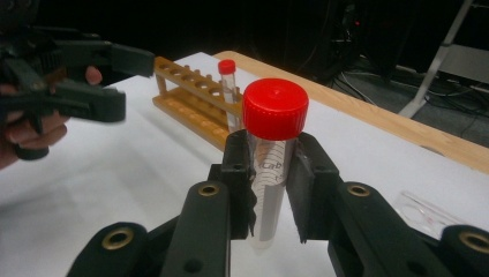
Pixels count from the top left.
[request] Before I do anything, I need to know how wide the red cap located at (276, 99) is. Measure in centimetres.
[reply] 1.6 centimeters
